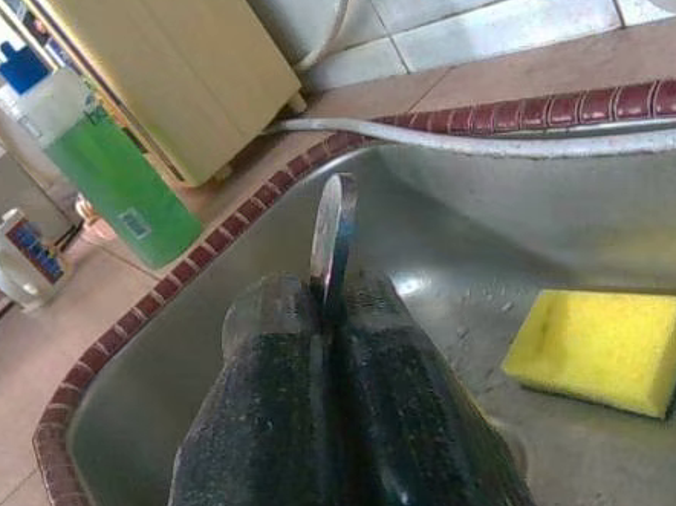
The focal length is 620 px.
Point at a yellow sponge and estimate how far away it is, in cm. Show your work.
Pixel: (604, 347)
Edge pixels: (587, 399), (613, 293)
Span in pixels = sqrt((613 - 587)^2 + (399 - 293)^2) = 109 px
Physical span: about 6.8 cm
Distance = focal length * physical span / span in pixels = 620 * 6.8 / 109 = 38.7 cm
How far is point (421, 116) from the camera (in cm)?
43.5
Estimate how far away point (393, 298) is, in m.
0.086
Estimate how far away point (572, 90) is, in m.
0.336
